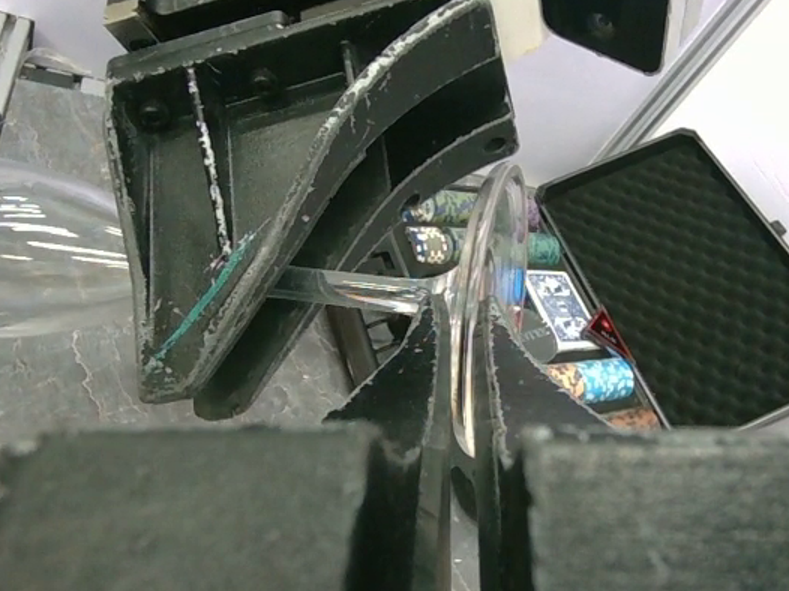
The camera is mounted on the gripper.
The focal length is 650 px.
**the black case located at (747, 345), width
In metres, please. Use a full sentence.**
For the black case located at (747, 345), the width is 0.199 m.

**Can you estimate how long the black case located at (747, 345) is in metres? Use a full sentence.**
End to end, the black case located at (747, 345) spans about 0.330 m.

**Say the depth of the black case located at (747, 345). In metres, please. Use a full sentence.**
The black case located at (747, 345) lies at roughly 0.634 m from the camera.

